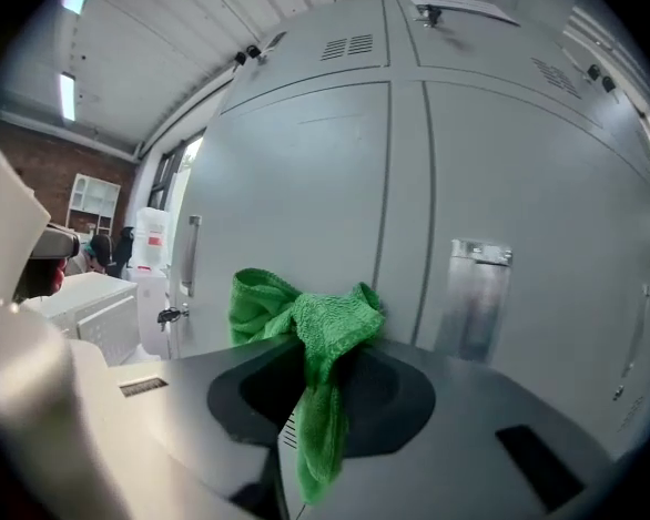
The door @ column 303, row 182 and the spot at pixel column 369, row 317: distance? (Unit: millimetres) A rough figure will do. Don't use digits.
One hundred ten millimetres.
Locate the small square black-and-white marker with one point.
Not in view.
Where in the image can you see the cloth?
column 307, row 317
Would you say the spot at pixel column 331, row 287 sits under 52 millimetres away from the camera? Return a boolean.
False
